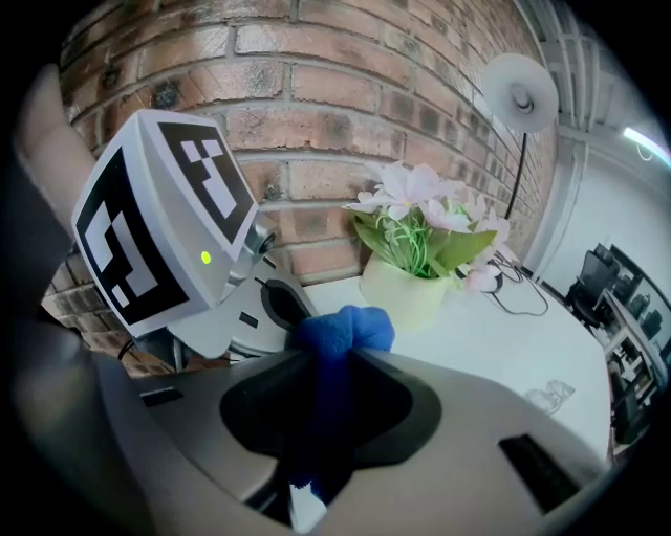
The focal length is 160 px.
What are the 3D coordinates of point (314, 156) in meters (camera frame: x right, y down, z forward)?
(-0.024, -0.134, 0.168)

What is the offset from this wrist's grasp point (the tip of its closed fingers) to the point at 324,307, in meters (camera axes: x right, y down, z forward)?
(-0.007, 0.007, 0.121)

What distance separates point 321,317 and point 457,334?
0.216 metres

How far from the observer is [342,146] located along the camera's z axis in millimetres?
171

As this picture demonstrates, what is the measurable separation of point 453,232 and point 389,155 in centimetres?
14.4

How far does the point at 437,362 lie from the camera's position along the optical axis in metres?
0.154

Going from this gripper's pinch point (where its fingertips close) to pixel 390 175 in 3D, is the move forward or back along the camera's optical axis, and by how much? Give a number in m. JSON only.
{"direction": "forward", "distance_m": 0.029}

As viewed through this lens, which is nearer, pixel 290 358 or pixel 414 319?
pixel 290 358

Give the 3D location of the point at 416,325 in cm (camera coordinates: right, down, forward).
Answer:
(11.5, 8.2, 19.7)

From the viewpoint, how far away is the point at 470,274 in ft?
0.527

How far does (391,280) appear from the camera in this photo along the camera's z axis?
191mm

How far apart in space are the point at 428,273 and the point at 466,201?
0.113m

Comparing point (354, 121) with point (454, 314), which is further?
point (454, 314)

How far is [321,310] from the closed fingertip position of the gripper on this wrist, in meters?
0.116

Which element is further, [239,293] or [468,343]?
[468,343]

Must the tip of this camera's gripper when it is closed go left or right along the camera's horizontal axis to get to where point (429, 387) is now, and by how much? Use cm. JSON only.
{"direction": "right", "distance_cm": 4.4}

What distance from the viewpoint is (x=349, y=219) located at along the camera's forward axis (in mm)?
232

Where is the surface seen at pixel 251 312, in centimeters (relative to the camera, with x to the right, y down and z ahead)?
(-4.9, 2.7, 8.5)

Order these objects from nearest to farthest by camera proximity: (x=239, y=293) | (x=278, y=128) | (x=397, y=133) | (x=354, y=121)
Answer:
1. (x=239, y=293)
2. (x=278, y=128)
3. (x=354, y=121)
4. (x=397, y=133)

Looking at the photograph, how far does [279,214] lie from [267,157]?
0.070 m

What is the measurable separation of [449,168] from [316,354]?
0.384 m

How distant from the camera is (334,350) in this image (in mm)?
97

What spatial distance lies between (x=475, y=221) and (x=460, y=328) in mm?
160

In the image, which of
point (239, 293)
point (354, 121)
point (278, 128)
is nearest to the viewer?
point (239, 293)

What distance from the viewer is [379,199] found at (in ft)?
0.470

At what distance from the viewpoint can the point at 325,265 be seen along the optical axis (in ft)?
0.856

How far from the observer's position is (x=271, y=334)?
8.8 cm
